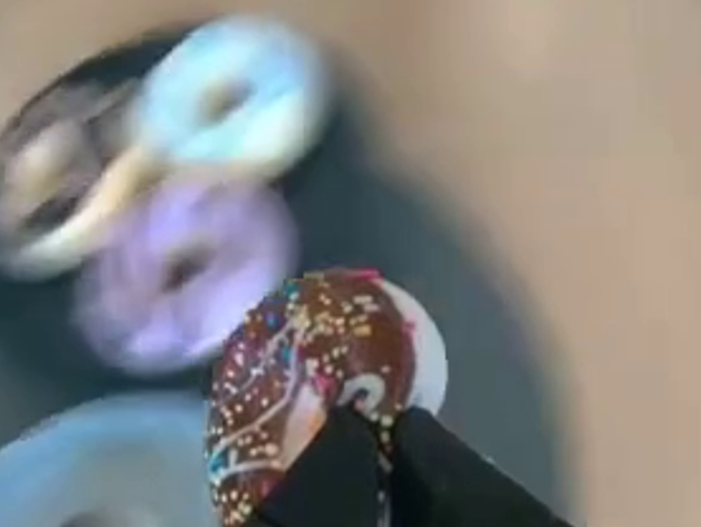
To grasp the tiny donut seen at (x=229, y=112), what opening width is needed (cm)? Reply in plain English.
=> Measured across, the tiny donut seen at (x=229, y=112) comes to 8 centimetres.
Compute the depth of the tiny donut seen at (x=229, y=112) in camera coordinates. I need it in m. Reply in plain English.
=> Looking through the camera, the tiny donut seen at (x=229, y=112) is about 0.35 metres away.
